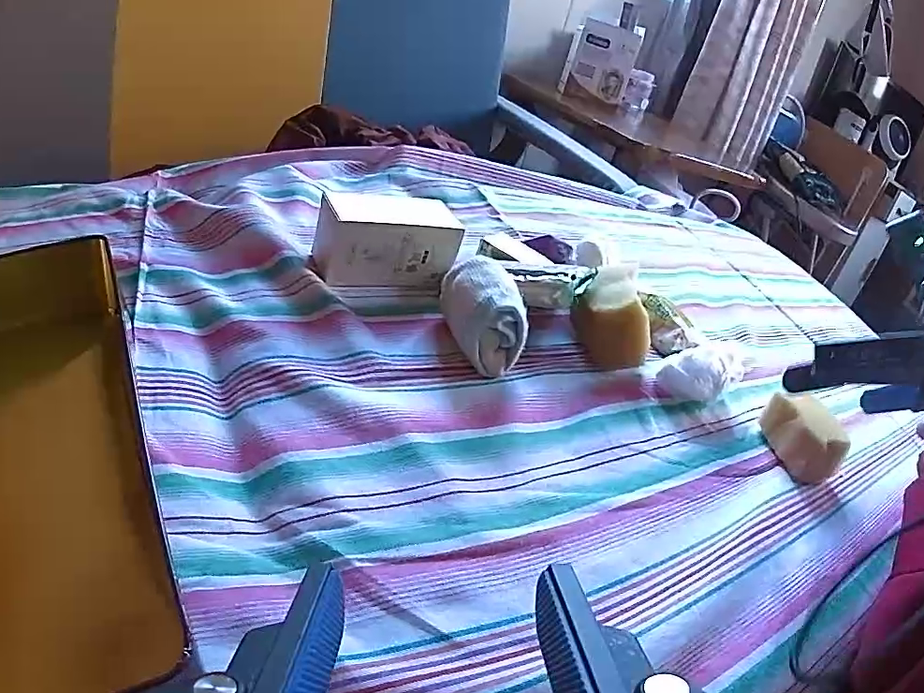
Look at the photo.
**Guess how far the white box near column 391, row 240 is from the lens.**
38.4cm.

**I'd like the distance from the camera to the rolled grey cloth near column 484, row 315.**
32.8cm.

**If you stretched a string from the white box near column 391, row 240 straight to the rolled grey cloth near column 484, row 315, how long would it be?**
10.4cm.

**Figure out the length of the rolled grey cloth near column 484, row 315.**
7.8cm.

